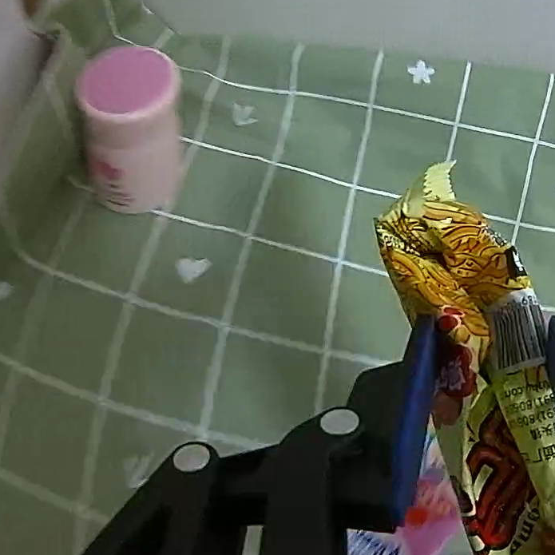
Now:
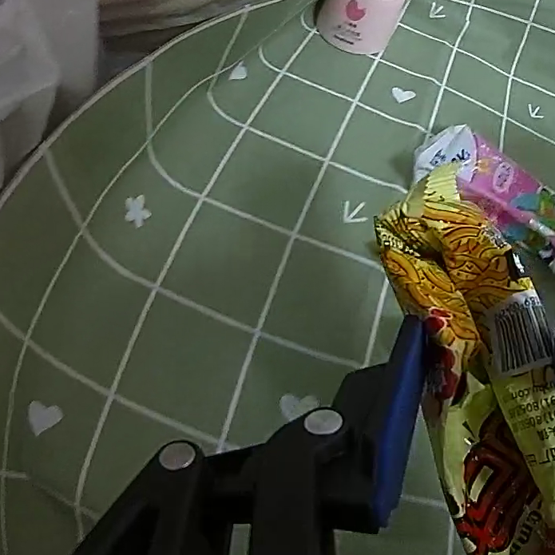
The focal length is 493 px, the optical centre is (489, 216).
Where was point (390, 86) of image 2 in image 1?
[176, 258]
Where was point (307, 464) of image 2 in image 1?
on the gripper
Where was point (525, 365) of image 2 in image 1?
moved
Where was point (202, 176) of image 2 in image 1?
out of view
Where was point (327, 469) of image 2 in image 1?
on the gripper
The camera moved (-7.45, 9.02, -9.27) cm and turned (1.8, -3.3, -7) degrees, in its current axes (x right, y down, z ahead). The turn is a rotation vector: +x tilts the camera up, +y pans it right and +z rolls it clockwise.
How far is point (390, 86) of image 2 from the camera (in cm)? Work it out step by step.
Match in image 1: (176, 258)
Lens distortion: too large to triangulate
Depth ~ 29.7 cm
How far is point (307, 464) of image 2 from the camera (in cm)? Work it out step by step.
Match in image 1: it moves with the camera, so can't triangulate
Depth ~ 6.7 cm
